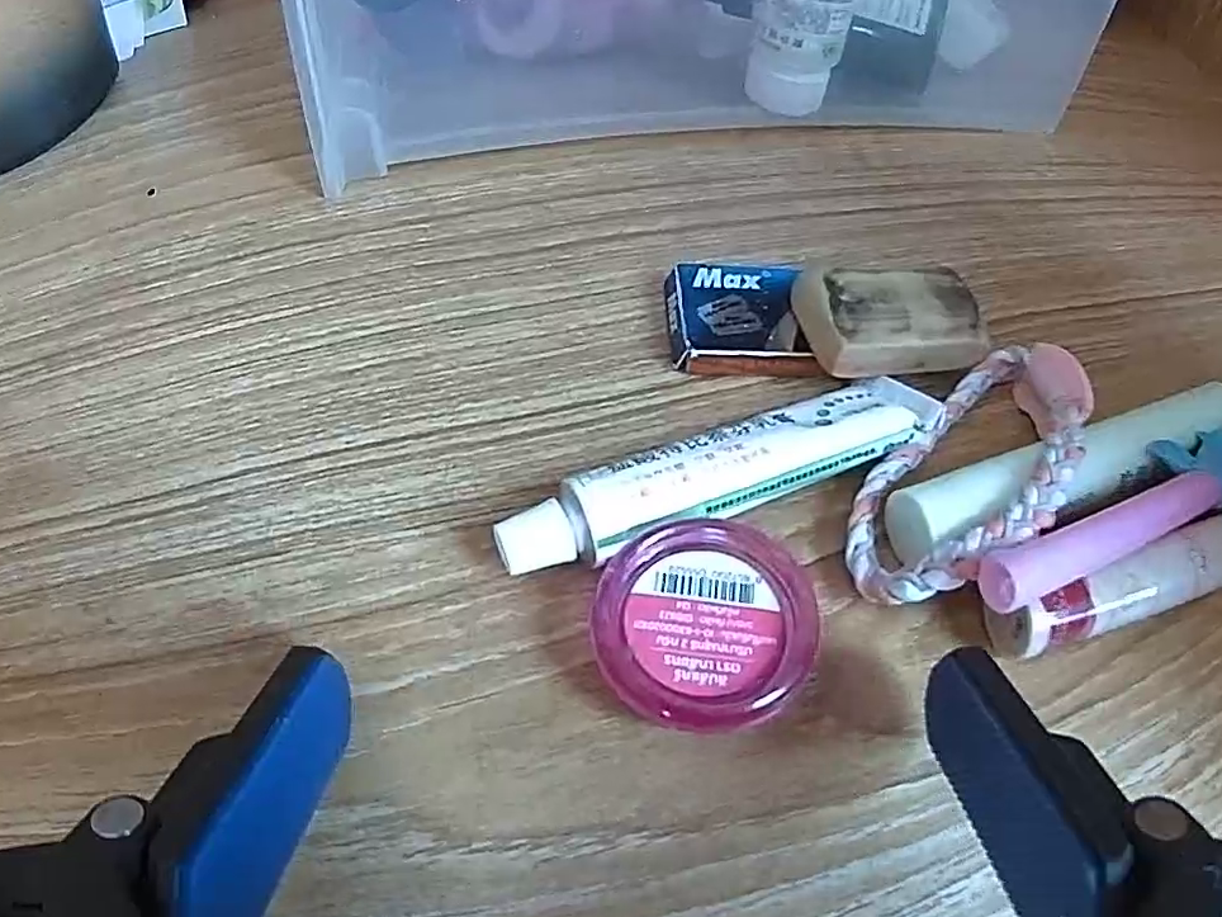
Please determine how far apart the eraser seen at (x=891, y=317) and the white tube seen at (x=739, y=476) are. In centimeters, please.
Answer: Estimated: 5.0 cm.
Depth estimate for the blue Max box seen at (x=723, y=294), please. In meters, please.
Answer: Close to 0.166 m.
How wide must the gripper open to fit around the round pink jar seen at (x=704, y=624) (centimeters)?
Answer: Approximately 3.6 cm.
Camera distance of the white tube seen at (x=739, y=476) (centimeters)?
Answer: Roughly 13.2 cm.
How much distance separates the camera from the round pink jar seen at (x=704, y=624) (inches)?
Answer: It's 4.6 in away.
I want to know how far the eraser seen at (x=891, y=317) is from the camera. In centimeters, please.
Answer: The camera is 15.1 cm from the eraser seen at (x=891, y=317).
